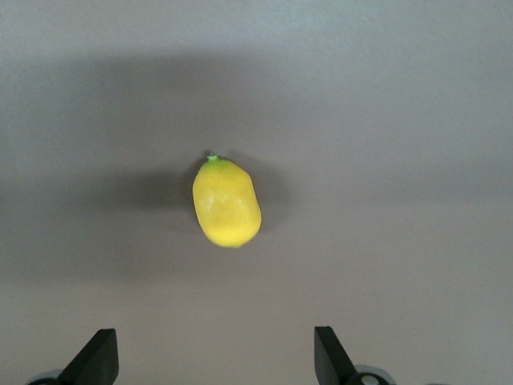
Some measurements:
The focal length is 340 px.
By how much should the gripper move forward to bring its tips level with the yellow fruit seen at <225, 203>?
About 13.6 centimetres.
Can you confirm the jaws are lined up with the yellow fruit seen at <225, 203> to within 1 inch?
No.
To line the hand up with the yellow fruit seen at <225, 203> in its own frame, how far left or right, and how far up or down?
Right: 0.1 centimetres, then up: 5.0 centimetres.
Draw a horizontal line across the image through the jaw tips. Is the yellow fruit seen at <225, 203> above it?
Yes.
